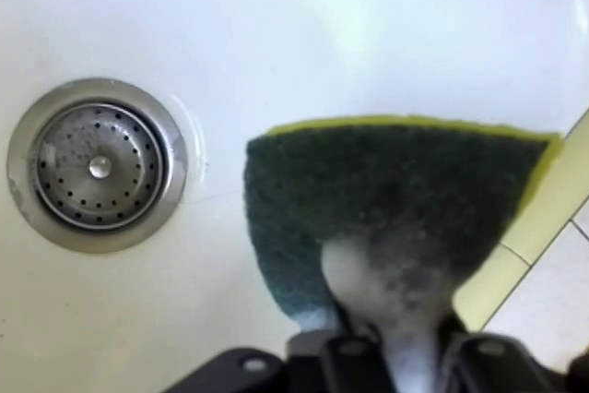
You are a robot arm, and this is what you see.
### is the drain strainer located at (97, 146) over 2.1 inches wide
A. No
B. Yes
B

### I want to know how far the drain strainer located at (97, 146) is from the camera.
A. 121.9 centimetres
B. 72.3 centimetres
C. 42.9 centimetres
C

